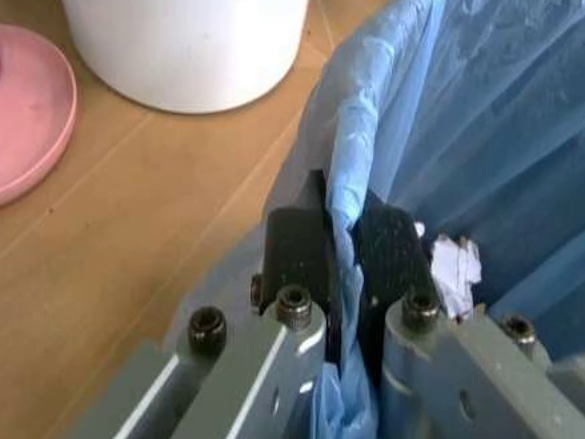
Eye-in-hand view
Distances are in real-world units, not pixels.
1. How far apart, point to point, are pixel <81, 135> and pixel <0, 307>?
17.5 cm
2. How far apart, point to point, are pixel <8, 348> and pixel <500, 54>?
44.7 cm
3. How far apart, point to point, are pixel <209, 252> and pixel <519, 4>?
39.0 cm
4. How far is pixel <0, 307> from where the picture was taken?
42.3 cm
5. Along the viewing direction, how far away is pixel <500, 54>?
17.0 cm
